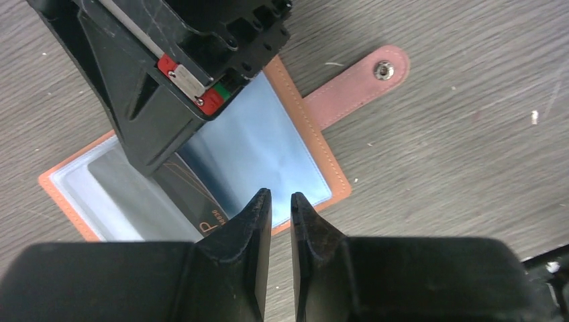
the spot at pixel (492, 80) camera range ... 16.3 cm
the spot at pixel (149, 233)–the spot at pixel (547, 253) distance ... 26.2 cm
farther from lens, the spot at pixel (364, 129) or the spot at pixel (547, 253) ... the spot at pixel (547, 253)
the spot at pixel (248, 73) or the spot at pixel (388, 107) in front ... the spot at pixel (248, 73)
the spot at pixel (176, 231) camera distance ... 17.3 cm
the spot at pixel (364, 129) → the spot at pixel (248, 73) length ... 10.1 cm
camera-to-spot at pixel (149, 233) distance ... 17.0 cm
